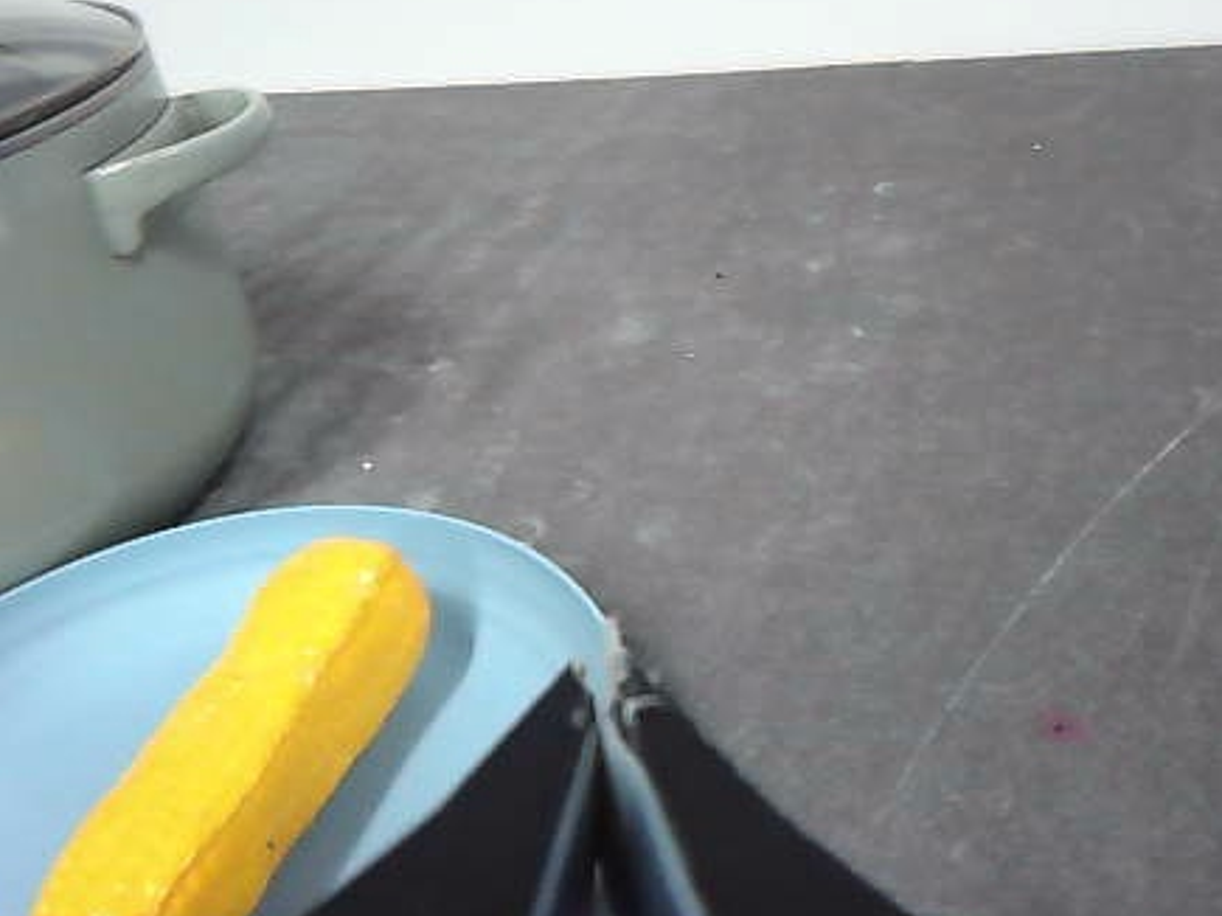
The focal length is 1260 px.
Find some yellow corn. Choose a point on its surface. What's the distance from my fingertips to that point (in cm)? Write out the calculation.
Where the fingertips would meet: pixel (602, 692), depth ≈ 13.4 cm
Yellow corn: pixel (184, 844), depth ≈ 24.5 cm
Ahead = object depth - fingertip depth = 24.5 - 13.4 = 11.1 cm
Right of the fingertips ≈ -8.1 cm
Down from the fingertips ≈ 5.0 cm
Distance = sqrt(ahead^2 + right^2 + down^2) = sqrt(11.1^2 + (-8.1)^2 + 5.0^2) = 14.6 cm
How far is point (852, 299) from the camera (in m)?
0.49
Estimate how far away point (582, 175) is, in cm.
65.1
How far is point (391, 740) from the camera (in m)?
0.31
